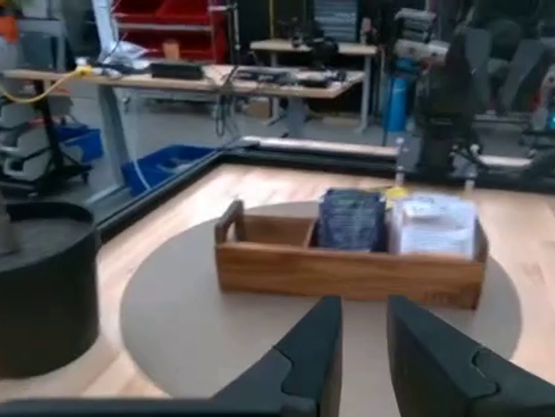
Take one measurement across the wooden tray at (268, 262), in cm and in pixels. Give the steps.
True size ≈ 23.6 cm
Edge pixels: (215, 244), (484, 264)
Size in the image = √((484 − 215)² + (264 − 244)²) = 270 px
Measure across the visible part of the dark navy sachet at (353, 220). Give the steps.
True size ≈ 6.4 cm
Edge pixels: (319, 220), (385, 220)
Size in the image = 385 − 319 = 66 px
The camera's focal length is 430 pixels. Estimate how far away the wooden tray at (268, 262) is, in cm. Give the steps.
Depth = focal length × true size ÷ size in the image = 430 × 23.6 ÷ 270 = 37.6 cm
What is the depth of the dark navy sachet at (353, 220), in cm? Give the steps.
Depth = focal length × true size ÷ size in the image = 430 × 6.4 ÷ 66 = 41.7 cm
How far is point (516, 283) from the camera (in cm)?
42.7
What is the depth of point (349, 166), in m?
0.705
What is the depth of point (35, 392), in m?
0.292
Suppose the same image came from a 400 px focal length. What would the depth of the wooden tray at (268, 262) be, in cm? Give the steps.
Depth = focal length × true size ÷ size in the image = 400 × 23.6 ÷ 270 = 35.0 cm
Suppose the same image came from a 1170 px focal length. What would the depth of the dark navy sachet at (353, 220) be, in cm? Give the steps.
Depth = focal length × true size ÷ size in the image = 1170 × 6.4 ÷ 66 = 113.5 cm
